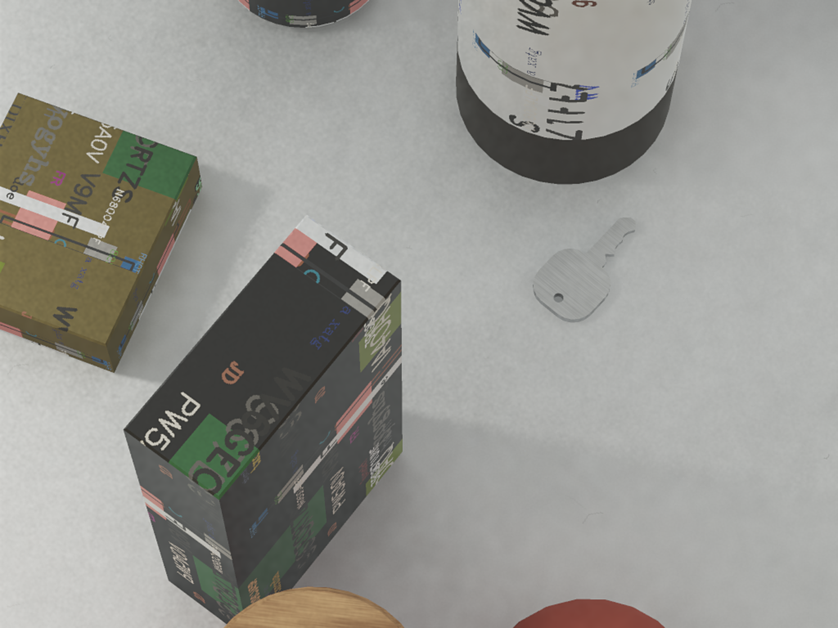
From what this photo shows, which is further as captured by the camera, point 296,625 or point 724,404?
point 724,404

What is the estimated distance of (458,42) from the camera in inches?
39.22

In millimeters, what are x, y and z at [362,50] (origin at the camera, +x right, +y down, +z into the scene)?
(-23, -108, 1050)

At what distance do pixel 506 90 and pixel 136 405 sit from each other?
7.39 inches

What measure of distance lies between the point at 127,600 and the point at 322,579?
0.073 meters

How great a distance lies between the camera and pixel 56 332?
97.5 cm

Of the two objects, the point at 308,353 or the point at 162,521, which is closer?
the point at 308,353

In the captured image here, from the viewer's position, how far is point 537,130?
987 mm

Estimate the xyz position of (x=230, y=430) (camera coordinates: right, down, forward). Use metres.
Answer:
(-0.060, 0.037, 0.808)

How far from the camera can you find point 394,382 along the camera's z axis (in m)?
0.903

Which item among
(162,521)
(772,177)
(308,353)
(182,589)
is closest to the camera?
(308,353)

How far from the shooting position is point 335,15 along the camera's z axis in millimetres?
1043

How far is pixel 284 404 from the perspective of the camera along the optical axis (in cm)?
81.1

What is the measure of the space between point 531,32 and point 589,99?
50 mm

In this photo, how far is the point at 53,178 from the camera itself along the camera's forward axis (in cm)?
99.5

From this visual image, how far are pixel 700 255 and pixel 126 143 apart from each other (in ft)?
0.757

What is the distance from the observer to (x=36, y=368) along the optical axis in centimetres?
99.5
